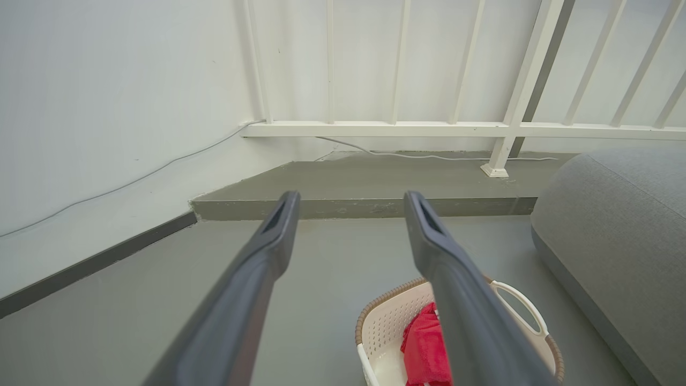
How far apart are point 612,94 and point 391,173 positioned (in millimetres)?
821

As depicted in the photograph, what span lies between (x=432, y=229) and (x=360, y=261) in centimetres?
64.3

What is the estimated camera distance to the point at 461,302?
2.63 inches

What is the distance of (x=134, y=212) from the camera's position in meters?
0.684

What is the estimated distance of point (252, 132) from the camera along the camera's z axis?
813 millimetres

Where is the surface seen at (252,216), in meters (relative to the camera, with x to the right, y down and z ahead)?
(-0.286, 0.104, 0.831)

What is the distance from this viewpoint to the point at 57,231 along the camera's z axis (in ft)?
1.881

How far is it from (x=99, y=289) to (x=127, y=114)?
43.5 cm

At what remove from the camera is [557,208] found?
1.901 ft

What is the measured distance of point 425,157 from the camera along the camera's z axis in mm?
1061

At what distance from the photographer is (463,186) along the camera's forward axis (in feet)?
2.889

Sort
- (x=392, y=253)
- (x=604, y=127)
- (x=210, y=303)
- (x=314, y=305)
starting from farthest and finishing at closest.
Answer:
(x=604, y=127) > (x=392, y=253) > (x=314, y=305) > (x=210, y=303)

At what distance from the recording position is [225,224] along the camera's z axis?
0.821m

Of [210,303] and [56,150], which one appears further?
[56,150]

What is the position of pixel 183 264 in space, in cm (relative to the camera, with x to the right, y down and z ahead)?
(-42.8, 21.5, 69.3)

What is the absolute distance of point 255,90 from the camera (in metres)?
0.791

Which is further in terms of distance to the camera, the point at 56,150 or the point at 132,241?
the point at 132,241

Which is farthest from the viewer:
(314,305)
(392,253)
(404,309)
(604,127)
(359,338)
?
(604,127)

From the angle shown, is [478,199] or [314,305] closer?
[314,305]

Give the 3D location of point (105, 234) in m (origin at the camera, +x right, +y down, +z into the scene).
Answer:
(-0.613, 0.129, 0.653)

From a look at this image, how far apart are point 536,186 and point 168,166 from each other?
1148mm

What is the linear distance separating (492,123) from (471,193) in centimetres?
24.4

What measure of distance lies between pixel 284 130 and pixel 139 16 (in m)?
0.423
